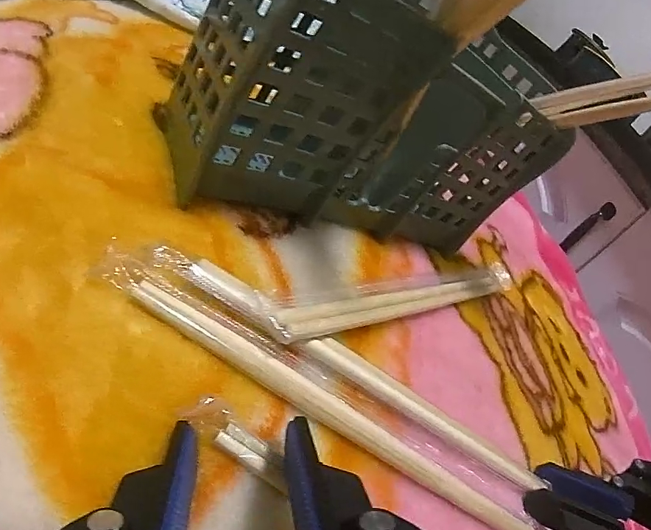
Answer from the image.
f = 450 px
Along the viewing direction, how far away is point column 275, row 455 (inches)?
4.7
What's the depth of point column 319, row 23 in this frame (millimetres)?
128
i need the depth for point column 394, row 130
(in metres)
0.183
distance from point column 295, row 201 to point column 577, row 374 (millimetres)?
260
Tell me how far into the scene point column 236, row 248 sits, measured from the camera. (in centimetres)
16.7
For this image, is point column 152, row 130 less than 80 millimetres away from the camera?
No
